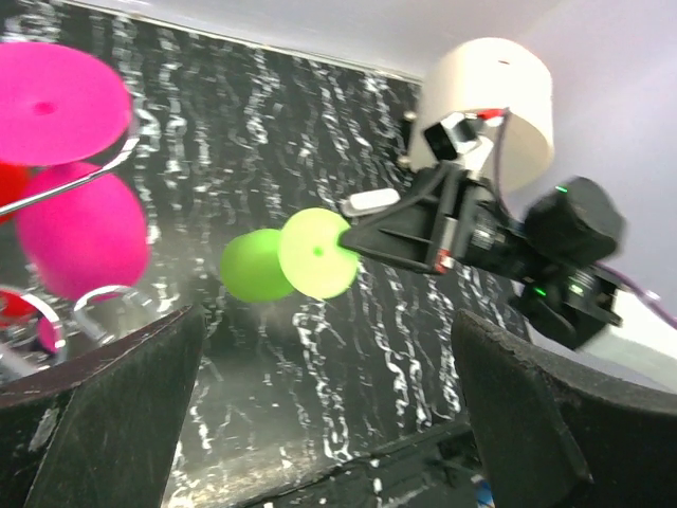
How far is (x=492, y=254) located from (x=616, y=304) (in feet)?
0.42

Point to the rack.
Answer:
[95, 175]

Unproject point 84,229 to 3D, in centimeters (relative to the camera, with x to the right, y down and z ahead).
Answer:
(-15.3, -1.7, 25.5)

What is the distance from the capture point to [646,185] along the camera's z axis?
2.375 feet

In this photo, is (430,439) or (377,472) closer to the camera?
(377,472)

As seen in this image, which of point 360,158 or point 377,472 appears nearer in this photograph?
point 377,472

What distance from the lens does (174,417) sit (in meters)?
0.12

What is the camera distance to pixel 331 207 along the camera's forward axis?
70.4 cm

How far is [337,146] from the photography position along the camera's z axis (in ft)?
2.49

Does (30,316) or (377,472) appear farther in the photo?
(377,472)

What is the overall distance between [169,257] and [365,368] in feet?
1.08

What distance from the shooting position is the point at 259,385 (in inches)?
21.51

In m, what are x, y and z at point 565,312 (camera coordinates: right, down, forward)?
(0.222, 0.053, 0.388)

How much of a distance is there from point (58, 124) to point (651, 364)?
0.49 m

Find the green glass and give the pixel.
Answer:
(254,265)

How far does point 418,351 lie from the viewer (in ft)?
2.30

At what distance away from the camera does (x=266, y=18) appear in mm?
720

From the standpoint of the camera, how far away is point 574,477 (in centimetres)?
7.1

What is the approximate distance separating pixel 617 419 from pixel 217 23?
79.9 centimetres
